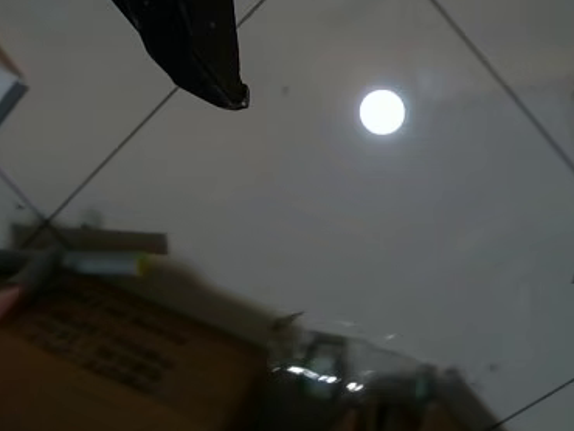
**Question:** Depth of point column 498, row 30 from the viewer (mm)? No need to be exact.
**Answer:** 602 mm

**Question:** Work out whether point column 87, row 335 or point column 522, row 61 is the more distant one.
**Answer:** point column 87, row 335

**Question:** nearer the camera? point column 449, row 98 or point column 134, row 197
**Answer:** point column 449, row 98

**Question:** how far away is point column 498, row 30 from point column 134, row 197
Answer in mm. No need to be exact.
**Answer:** 476 mm

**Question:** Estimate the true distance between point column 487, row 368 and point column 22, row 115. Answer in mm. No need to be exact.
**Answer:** 644 mm

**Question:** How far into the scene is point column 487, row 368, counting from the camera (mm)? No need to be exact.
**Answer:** 756 mm

